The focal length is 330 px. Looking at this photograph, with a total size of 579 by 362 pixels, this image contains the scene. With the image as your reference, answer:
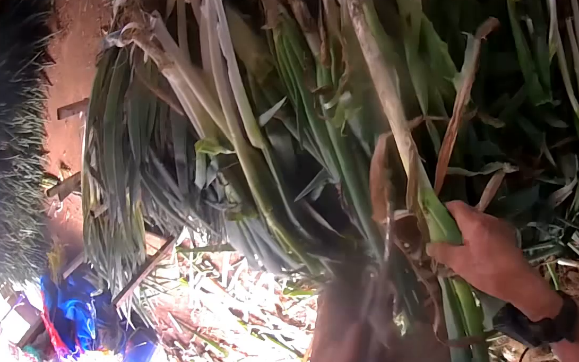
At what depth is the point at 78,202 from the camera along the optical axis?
1560mm

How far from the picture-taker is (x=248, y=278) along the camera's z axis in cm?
142.1

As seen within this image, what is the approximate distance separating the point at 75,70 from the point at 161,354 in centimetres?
170.9

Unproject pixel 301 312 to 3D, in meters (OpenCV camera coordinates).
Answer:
(0.034, 0.591, 1.393)

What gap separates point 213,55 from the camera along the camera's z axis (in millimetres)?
529

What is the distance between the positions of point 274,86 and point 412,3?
26.9 cm

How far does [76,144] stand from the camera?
4.856ft

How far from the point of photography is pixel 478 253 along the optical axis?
28.9cm

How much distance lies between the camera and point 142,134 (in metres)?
0.66

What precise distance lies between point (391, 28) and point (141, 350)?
7.021 feet

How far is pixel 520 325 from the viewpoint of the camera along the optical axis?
0.880 feet

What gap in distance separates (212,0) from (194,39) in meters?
0.09

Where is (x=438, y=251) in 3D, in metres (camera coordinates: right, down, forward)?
(0.168, 0.081, 0.338)

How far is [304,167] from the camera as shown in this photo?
653 mm

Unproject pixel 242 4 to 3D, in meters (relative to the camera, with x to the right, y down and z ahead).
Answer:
(-0.103, -0.324, 0.542)

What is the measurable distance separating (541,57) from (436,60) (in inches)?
9.48

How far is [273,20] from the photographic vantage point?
0.50 metres

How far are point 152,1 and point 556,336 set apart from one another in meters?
0.79
